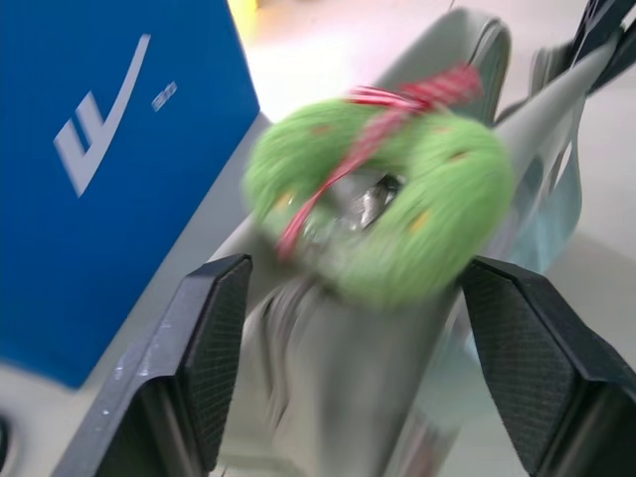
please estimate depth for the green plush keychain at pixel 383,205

9.1 centimeters.

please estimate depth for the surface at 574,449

6.1 centimeters.

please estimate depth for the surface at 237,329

8.7 centimeters.

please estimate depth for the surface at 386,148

9.3 centimeters.

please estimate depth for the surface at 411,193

8.4 centimeters.

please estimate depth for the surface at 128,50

24.6 centimeters.

